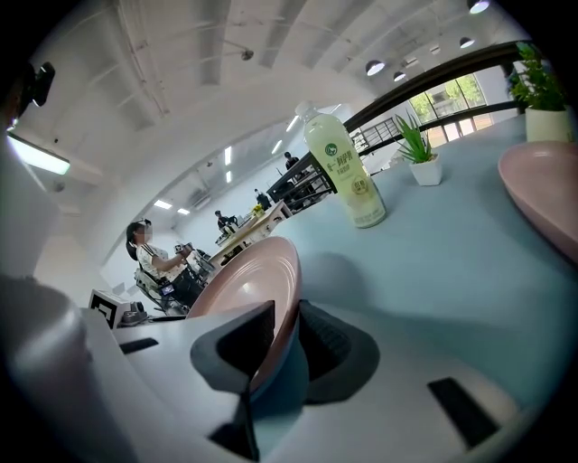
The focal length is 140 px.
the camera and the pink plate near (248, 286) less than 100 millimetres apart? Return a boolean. false
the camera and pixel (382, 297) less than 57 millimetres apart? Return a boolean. false
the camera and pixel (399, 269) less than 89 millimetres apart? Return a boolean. false
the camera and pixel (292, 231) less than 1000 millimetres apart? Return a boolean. true
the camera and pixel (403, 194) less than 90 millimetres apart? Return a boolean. false
